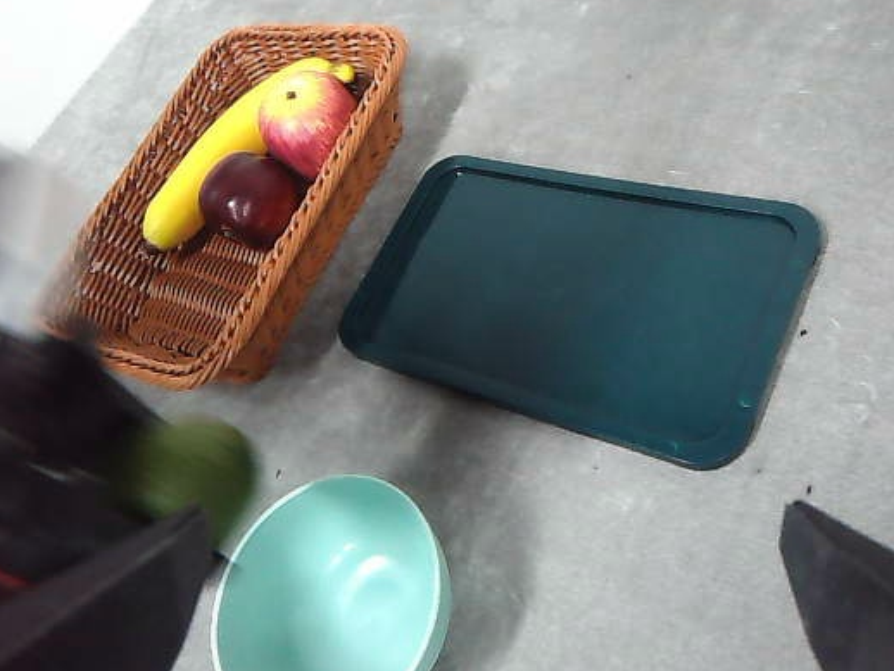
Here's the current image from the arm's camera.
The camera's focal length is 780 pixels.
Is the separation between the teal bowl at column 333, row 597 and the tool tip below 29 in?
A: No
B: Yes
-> B
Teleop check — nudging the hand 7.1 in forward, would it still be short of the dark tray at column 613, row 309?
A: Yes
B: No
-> A
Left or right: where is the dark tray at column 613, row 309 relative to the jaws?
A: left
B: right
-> B
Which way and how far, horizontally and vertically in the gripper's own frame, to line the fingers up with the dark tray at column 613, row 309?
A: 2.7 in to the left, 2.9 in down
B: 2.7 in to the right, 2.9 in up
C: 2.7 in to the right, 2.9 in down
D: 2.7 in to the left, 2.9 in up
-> C
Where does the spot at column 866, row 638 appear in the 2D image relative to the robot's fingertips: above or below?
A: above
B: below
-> B
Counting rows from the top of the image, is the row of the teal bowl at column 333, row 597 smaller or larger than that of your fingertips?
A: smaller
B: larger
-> B
